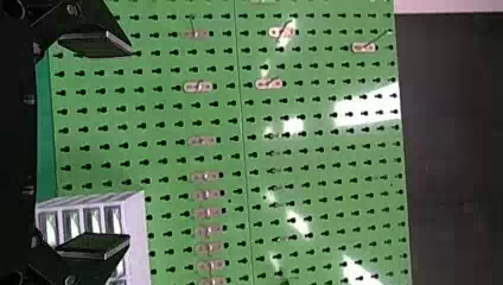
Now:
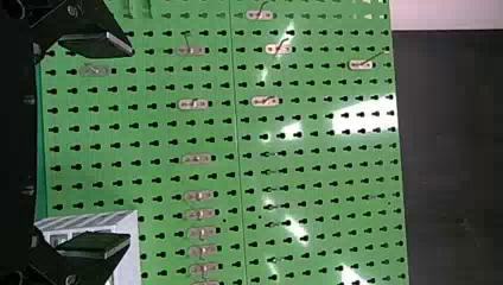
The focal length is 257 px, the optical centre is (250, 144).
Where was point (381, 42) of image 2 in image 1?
[384, 24]
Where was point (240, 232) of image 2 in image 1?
[245, 212]
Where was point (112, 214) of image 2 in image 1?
[119, 194]
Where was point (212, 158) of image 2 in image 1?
[217, 140]
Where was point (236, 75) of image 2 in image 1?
[240, 58]
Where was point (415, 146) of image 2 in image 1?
[418, 130]
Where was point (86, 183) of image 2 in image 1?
[94, 164]
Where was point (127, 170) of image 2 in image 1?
[134, 151]
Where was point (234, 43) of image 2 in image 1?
[238, 26]
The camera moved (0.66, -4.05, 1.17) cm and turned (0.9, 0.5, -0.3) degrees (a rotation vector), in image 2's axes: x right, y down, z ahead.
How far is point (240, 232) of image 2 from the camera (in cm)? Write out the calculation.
In image 1: (245, 212)
Lens distortion: small
Without the rotation = (245, 212) rotated by (-0.9, -0.5, 0.3) degrees = (242, 216)
Shift in y = 216 − 232 = -16 px
Pixels from centre = 216 − 144 = 72 px
Depth = (focal length × move down − pixels from centre × move ahead) ÷ shift = (257 × (-4.05) − 72 × 1.17) ÷ (-16) = (-1040.85 − 84.24) ÷ (-16) = -1125.09 ÷ (-16) = 70.3 cm
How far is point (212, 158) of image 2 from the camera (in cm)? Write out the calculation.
In image 1: (217, 140)
Lens distortion: small
Without the rotation = (217, 140) rotated by (-0.9, -0.5, 0.3) degrees = (215, 144)
Shift in y = 144 − 158 = -14 px
Pixels from centre = 144 − 144 = 0 px
Depth = (focal length × move down − pixels from centre × move ahead) ÷ shift = (257 × (-4.05) − 0 × 1.17) ÷ (-14) = (-1040.85 − 0) ÷ (-14) = -1040.85 ÷ (-14) = 74.3 cm
